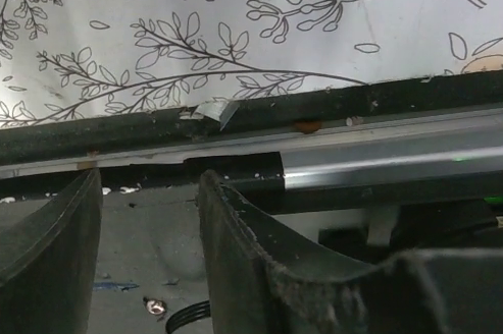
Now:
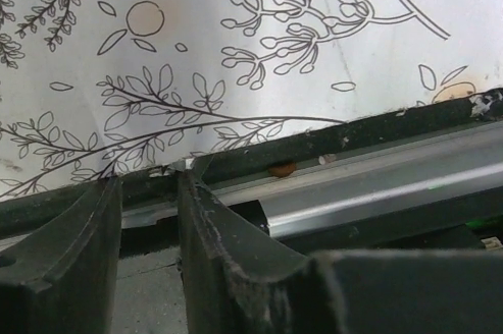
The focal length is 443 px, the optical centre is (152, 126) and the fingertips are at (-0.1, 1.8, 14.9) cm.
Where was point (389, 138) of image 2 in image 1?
[422, 108]
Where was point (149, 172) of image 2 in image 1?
[180, 114]
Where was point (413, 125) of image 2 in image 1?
[449, 97]
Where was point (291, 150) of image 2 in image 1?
[317, 107]
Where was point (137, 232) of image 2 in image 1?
[164, 168]
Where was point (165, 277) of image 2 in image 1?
[184, 211]
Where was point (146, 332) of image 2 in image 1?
[165, 258]
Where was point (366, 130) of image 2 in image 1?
[397, 97]
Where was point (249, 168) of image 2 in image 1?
[275, 121]
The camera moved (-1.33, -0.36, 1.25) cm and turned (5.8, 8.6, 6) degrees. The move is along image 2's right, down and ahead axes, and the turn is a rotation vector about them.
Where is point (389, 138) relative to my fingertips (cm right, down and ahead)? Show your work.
In image 1: (422, 108)
Lens distortion: small
With the camera's turn undone = (422, 108) rotated by (-5.8, -8.6, -6) degrees = (337, 130)
Parallax in x = 337 - 389 = -52 px
Pixels from centre = 337 - 152 = 185 px
Depth = (focal length · move right - pixels from centre · move ahead) / parallax = (443 · (-1.33) - 185 · 1.25) / (-52) = (-589.19 - 231.25) / (-52) = -820.44 / (-52) = 15.8 cm
Right of the camera = (x - centre x) · depth / focal length = (389 - 152) · 15.8 / 443 = 8.5 cm
Down from the camera = (y - centre y) · depth / focal length = (138 - 126) · 15.8 / 443 = 0.4 cm
Offset = (right, down, depth) - fingertips = (8.5, 0.4, 15.8) - (-0.1, 1.8, 14.9) = (8.6, -1.4, 0.9) cm
Between the fingers? no
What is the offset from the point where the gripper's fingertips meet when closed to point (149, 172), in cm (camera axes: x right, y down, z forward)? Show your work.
In image 1: (180, 114)
Lens distortion: small
With the camera's turn undone = (180, 114) rotated by (-5.8, -8.6, -6) degrees = (114, 160)
Parallax in x = 114 - 149 = -35 px
Pixels from centre = 114 - 152 = -38 px
Depth = (focal length · move right - pixels from centre · move ahead) / parallax = (443 · (-1.33) - (-38) · 1.25) / (-35) = (-589.19 - (-47.5)) / (-35) = -541.69 / (-35) = 15.5 cm
Right of the camera = (x - centre x) · depth / focal length = (149 - 152) · 15.5 / 443 = -0.1 cm
Down from the camera = (y - centre y) · depth / focal length = (172 - 126) · 15.5 / 443 = 1.6 cm
Offset = (right, down, depth) - fingertips = (-0.1, 1.6, 15.5) - (-0.1, 1.8, 14.9) = (0.0, -0.2, 0.6) cm
Between the fingers? maybe
